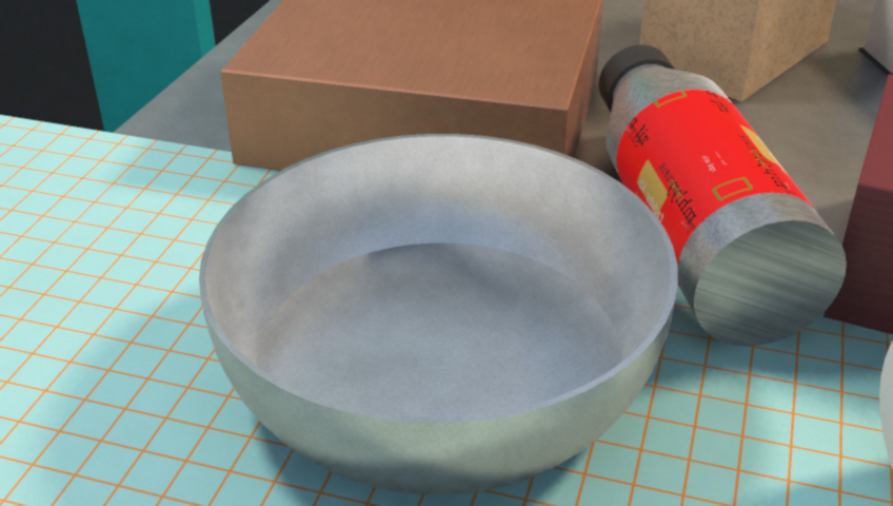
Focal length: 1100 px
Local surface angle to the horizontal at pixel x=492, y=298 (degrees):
0
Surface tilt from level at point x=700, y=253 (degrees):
64
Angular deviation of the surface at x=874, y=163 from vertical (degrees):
90
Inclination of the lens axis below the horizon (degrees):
36
